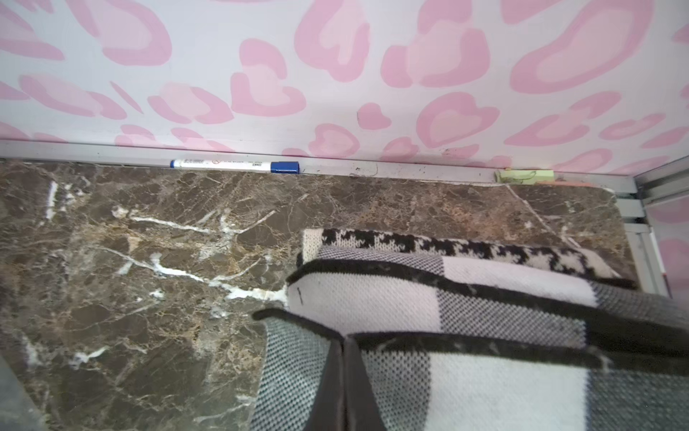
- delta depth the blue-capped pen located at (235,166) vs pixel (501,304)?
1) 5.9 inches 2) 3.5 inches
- 1)
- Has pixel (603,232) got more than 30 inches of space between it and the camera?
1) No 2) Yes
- 1)
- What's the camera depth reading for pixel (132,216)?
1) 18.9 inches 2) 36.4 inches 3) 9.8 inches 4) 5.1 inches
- 3)
